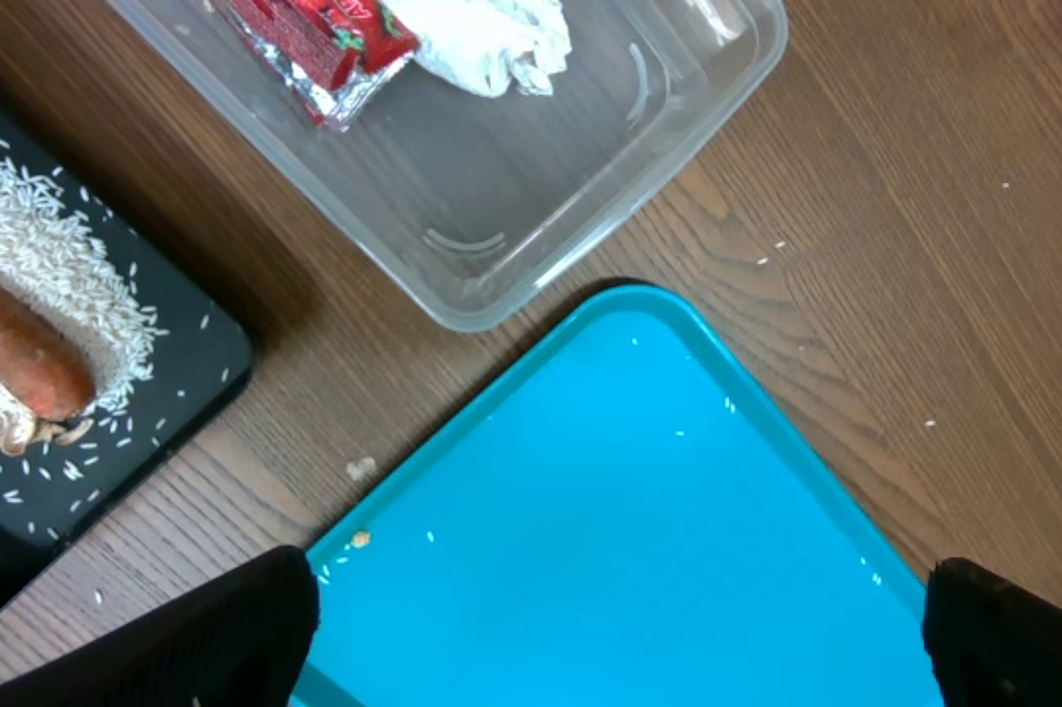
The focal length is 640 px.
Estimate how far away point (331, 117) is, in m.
0.281
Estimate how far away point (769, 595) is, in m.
0.408
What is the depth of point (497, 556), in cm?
35.9
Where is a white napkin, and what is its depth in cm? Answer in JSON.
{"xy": [495, 40], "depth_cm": 27.7}
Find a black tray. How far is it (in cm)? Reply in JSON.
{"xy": [201, 355], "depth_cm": 29.8}
